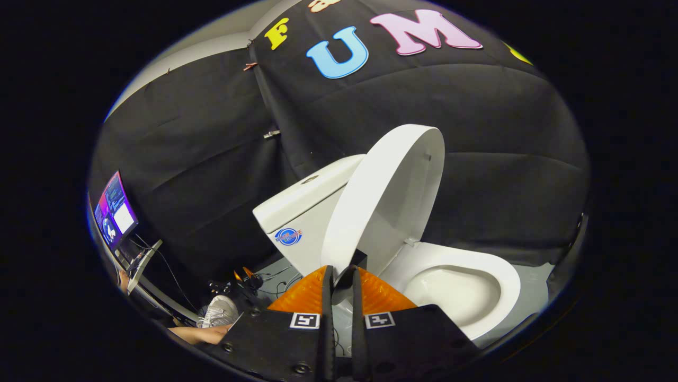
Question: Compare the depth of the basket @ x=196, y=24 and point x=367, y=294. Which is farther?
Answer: not in the image

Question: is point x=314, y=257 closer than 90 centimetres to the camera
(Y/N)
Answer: Y

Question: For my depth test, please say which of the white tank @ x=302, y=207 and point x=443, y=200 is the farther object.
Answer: point x=443, y=200

